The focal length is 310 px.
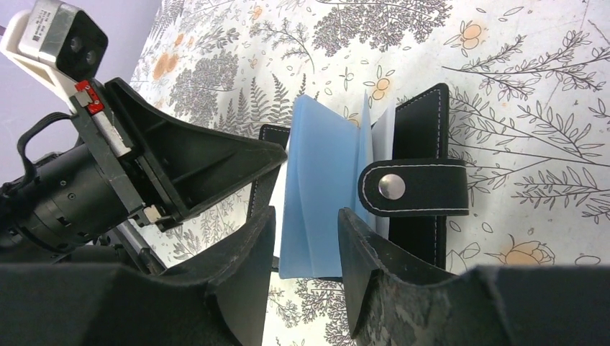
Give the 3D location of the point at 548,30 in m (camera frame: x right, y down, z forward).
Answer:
(0.126, -0.076, 0.161)

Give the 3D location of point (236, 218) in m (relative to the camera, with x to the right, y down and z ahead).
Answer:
(-0.065, 0.039, 0.285)

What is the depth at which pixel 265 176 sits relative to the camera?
254mm

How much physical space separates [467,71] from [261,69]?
7.83 inches

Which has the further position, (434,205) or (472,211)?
(472,211)

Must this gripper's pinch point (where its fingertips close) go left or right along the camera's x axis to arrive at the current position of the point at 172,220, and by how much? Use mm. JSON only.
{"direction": "left", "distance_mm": 86}

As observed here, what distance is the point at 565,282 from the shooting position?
33 millimetres

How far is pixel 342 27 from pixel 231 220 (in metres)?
0.194

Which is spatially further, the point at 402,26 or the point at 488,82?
the point at 402,26

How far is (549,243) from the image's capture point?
141 mm

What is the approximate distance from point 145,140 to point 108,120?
22mm

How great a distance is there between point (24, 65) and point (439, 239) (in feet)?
0.848

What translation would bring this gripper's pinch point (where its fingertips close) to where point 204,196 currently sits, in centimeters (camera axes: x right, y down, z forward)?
(-6.9, -0.5, 6.1)

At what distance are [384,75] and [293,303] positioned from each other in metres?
0.174

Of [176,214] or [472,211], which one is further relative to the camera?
[176,214]

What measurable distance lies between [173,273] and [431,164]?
10.5cm

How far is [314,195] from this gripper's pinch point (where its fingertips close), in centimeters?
1.1

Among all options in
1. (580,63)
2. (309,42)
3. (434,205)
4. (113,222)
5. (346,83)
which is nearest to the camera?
(434,205)

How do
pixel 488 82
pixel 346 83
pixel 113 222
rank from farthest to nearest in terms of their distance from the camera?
pixel 346 83 → pixel 113 222 → pixel 488 82

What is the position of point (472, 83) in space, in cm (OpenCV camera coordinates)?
(9.6, -5.4, 18.0)

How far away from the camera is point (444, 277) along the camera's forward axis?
70 mm

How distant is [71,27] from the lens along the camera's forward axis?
19.2 cm

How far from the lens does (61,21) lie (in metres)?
0.190

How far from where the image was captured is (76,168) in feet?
0.610

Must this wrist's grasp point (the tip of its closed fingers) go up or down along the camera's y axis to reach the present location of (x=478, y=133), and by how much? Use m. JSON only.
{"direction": "up", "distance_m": 0.042}

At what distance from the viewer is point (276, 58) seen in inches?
11.96

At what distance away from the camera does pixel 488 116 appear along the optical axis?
6.70 inches
